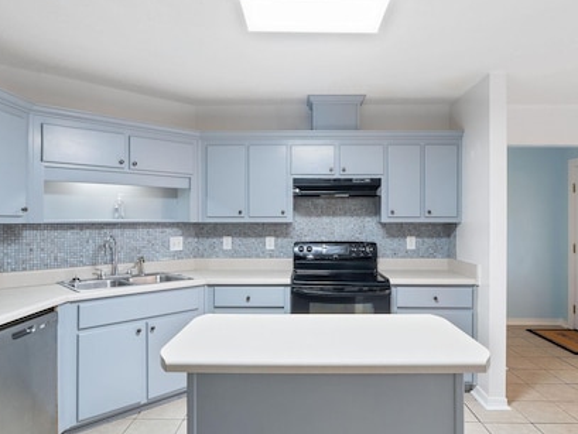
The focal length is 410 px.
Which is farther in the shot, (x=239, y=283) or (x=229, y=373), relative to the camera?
(x=239, y=283)

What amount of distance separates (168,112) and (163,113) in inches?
2.3

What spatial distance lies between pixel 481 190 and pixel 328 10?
1935 millimetres

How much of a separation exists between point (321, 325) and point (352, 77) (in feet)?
6.73

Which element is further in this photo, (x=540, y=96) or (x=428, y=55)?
(x=540, y=96)

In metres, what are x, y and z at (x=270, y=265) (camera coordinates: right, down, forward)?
(-0.17, 0.46, 3.85)

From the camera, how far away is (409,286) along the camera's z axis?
321 cm

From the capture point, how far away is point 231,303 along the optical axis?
127 inches

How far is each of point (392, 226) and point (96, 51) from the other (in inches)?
109

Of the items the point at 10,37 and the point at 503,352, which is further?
the point at 503,352

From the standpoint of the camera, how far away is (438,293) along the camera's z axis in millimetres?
3165

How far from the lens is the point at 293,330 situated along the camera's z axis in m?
1.68

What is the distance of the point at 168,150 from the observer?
11.0 ft

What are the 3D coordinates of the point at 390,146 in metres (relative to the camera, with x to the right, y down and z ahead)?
(0.90, -0.62, 3.55)

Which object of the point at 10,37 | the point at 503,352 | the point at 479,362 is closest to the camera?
the point at 479,362

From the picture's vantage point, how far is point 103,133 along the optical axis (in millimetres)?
2993

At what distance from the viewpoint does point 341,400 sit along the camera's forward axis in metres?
1.46

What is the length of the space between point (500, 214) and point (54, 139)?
316cm

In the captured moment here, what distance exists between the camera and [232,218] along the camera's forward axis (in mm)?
3608

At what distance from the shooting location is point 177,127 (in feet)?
11.3

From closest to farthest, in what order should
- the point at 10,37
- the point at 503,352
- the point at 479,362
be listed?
the point at 479,362 → the point at 10,37 → the point at 503,352

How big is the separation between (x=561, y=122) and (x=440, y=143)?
1.26 m

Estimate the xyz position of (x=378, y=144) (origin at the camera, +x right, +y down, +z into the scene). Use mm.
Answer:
(785, -634, 3552)
